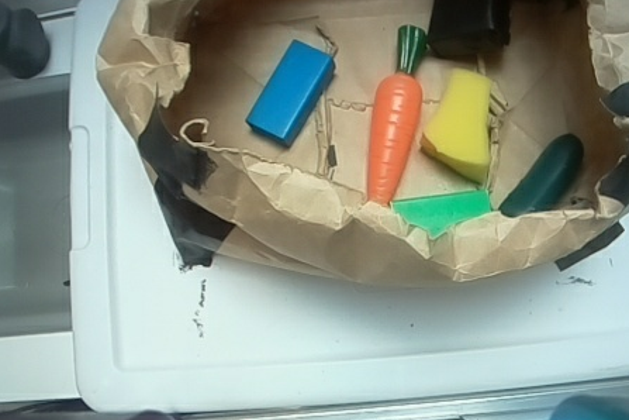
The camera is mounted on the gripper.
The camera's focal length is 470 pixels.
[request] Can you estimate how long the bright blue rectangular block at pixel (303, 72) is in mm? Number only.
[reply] 62
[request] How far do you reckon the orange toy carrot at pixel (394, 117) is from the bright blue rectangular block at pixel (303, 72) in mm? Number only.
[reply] 63
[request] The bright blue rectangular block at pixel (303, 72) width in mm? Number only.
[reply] 32
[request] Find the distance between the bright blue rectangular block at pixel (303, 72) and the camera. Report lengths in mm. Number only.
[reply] 282
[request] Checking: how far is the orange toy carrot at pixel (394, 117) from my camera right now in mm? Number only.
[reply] 280
